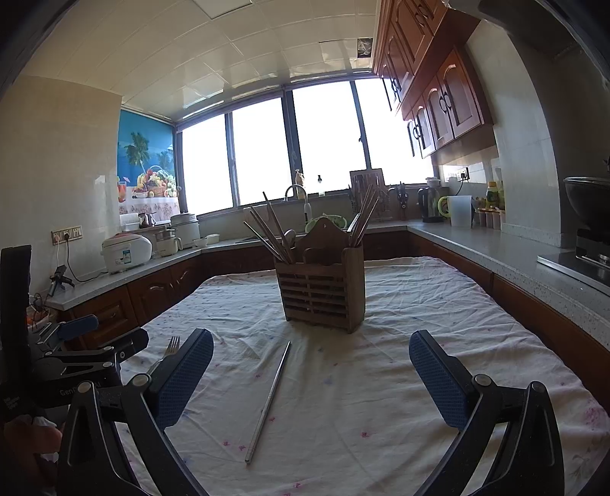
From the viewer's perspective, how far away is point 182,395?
7.1 centimetres

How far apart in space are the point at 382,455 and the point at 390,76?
6.786ft

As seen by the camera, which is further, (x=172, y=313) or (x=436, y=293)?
(x=172, y=313)

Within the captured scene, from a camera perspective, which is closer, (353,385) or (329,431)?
(329,431)

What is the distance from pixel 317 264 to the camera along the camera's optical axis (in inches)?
14.82

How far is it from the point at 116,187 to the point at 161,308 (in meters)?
1.081

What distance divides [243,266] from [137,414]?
1.578 metres

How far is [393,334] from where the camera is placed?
0.340m

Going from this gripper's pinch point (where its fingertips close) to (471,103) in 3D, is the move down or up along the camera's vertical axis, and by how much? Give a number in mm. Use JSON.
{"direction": "up", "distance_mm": 718}

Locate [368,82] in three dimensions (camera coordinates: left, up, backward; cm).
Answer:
(-57.9, 178.5, -177.6)

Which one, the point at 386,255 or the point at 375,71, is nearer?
the point at 386,255

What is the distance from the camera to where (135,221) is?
1551 millimetres

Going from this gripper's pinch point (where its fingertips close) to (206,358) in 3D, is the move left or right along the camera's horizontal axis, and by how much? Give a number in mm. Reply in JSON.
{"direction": "left", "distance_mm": 49}

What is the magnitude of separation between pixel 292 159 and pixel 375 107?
975mm

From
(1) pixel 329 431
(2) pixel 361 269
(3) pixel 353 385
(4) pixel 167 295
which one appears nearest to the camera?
(1) pixel 329 431

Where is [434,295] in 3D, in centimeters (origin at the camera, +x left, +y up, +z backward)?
(-26.1, -7.0, -44.1)

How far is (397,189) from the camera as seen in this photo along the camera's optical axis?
5.400 feet

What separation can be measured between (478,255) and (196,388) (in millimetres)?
675

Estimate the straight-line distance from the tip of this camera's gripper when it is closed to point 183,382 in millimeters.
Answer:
76

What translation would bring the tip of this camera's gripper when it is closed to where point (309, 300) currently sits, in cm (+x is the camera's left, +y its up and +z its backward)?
(0.2, -2.9, -27.5)

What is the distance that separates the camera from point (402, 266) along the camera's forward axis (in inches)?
25.85

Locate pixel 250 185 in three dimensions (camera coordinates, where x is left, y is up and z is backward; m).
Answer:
(0.591, 0.764, -2.214)

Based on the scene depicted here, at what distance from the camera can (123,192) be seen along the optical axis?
1476 mm

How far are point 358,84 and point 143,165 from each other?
2.236 meters

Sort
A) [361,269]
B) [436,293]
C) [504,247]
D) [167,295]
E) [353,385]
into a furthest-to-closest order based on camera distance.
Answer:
[167,295], [504,247], [436,293], [361,269], [353,385]

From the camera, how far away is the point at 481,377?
0.061 meters

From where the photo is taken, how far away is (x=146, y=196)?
5.785 ft
